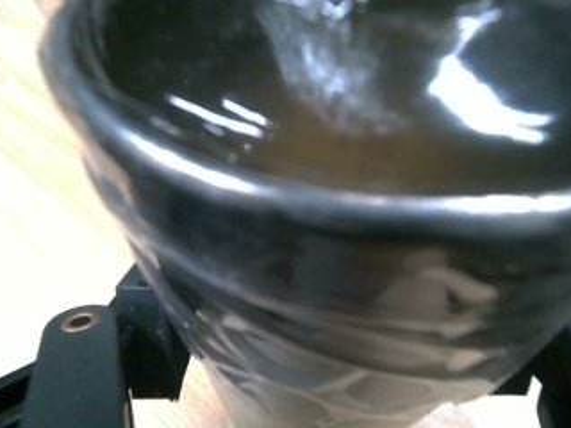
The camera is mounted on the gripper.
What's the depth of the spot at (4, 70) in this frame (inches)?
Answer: The spot at (4, 70) is at a depth of 12.2 inches.
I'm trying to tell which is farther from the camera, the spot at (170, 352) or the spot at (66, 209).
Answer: Of the two, the spot at (170, 352) and the spot at (66, 209), the farther is the spot at (66, 209).
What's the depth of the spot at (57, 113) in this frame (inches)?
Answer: The camera sees the spot at (57, 113) at a depth of 10.9 inches.
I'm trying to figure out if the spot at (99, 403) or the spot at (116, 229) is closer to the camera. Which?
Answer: Between the spot at (99, 403) and the spot at (116, 229), the one more in the foreground is the spot at (99, 403).
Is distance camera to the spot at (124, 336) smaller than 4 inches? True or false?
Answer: True
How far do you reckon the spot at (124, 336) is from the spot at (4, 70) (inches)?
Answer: The distance separating the spot at (124, 336) and the spot at (4, 70) is roughly 13.6 inches.
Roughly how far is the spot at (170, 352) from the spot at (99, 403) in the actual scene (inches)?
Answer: The straight-line distance between the spot at (170, 352) and the spot at (99, 403) is 0.9 inches.
